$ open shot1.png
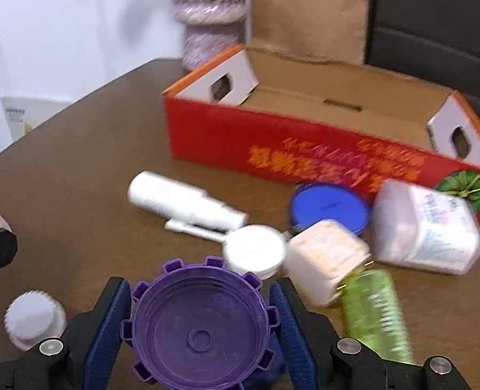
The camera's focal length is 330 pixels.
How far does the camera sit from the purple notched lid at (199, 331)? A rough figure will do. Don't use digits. ten centimetres
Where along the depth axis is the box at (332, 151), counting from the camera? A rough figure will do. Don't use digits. twenty-six centimetres
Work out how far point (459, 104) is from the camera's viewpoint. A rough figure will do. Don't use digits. thirty-five centimetres
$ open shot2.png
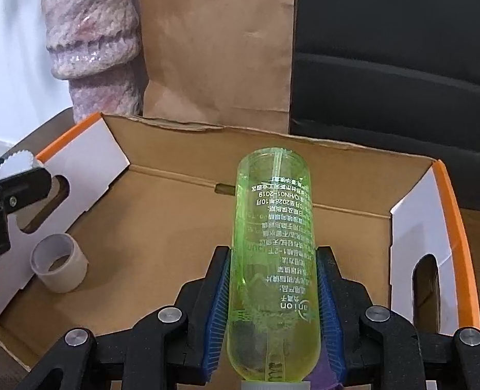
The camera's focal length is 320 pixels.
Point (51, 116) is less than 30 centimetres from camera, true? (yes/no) no
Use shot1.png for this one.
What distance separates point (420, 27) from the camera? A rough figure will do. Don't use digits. thirty-eight centimetres
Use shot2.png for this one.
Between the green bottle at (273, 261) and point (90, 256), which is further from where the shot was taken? point (90, 256)
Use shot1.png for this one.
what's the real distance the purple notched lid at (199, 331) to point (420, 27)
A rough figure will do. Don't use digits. forty-nine centimetres
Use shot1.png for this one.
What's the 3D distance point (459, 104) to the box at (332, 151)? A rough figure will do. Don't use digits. twenty-four centimetres
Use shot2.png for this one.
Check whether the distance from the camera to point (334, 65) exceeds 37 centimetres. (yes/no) no
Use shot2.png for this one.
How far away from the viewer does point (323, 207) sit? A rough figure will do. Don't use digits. twenty-eight centimetres
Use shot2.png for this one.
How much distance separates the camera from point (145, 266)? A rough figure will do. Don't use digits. twenty-four centimetres
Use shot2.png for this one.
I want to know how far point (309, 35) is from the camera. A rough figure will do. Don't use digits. twenty-three centimetres
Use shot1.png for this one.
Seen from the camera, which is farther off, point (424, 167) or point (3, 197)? point (3, 197)
